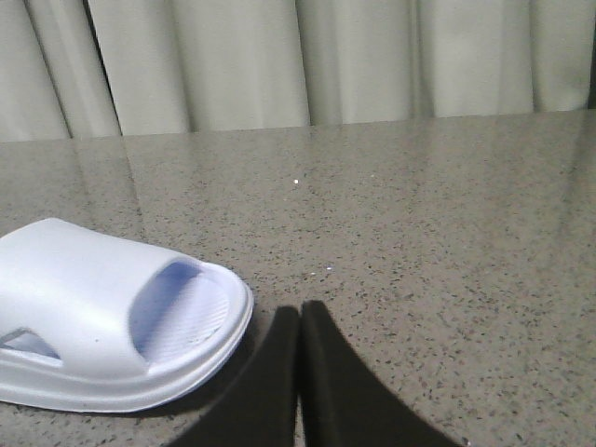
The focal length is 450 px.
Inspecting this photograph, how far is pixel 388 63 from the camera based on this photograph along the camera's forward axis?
1.911 feet

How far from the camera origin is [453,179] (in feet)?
1.356

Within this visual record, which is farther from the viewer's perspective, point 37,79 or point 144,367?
point 37,79

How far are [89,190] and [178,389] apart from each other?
322 mm

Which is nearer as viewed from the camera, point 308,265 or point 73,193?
point 308,265

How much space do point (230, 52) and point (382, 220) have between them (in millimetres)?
357

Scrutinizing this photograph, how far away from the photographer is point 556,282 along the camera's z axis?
0.263 m

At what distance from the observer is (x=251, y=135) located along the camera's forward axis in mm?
596

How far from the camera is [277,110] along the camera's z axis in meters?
0.613

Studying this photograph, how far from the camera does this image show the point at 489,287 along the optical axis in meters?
0.263

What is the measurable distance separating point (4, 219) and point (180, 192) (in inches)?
5.98

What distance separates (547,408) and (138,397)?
168 mm

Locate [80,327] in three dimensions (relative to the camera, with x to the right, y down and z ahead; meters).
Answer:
(-0.093, 0.048, 0.194)

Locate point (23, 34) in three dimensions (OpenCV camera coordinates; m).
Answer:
(-0.357, -0.230, 0.590)

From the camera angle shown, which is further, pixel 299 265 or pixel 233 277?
pixel 299 265

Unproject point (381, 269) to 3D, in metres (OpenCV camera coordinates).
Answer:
(0.050, 0.035, 0.288)

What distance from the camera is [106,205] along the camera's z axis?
1.373 feet

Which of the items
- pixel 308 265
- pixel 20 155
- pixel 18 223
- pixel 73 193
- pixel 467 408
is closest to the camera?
pixel 467 408

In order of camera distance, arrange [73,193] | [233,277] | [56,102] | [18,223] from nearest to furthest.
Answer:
[233,277], [18,223], [73,193], [56,102]

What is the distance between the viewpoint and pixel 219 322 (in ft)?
0.714

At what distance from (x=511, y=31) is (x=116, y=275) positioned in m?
0.546

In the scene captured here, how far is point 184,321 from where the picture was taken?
0.232 m

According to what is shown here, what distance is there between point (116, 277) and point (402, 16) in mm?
487
